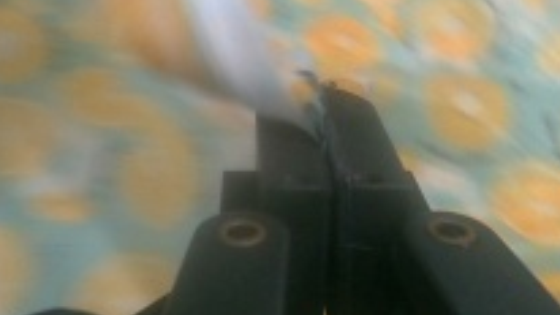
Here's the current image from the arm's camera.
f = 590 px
When you look at this photo, can you tell me which of the two, the surface at column 392, row 313 or the bag at column 444, row 93, is positioned farther away from the camera that took it?
A) the surface at column 392, row 313 B) the bag at column 444, row 93
B)
Range to the surface at column 422, row 237?
A) 12 cm B) 7 cm C) 5 cm D) 19 cm
B)
What's the camera depth reading for the surface at column 463, row 278?
A) 12 cm B) 22 cm C) 7 cm
C)
Is the surface at column 12, row 161 nearer to the camera than the surface at column 506, row 80, or the other way round?
A) the surface at column 12, row 161 B) the surface at column 506, row 80
A)
